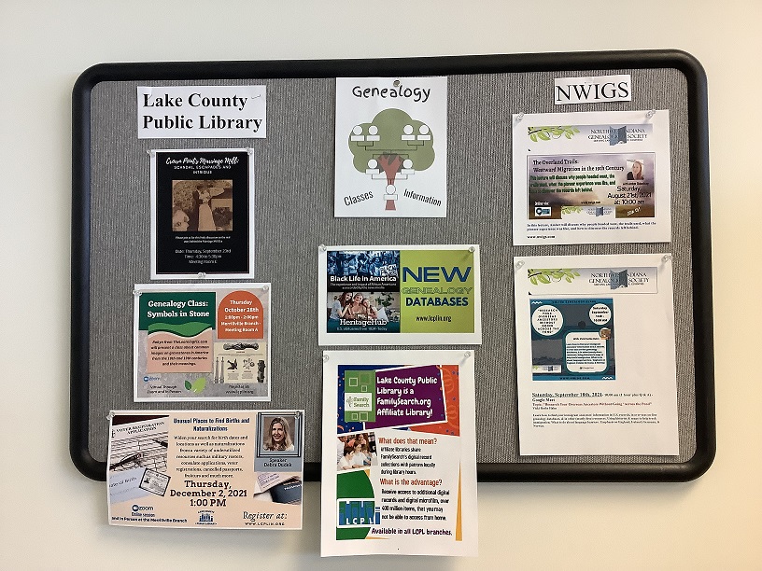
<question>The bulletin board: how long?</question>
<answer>909 millimetres</answer>
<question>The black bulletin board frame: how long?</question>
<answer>906 millimetres</answer>
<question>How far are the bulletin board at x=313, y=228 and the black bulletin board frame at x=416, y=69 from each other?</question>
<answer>270 millimetres</answer>
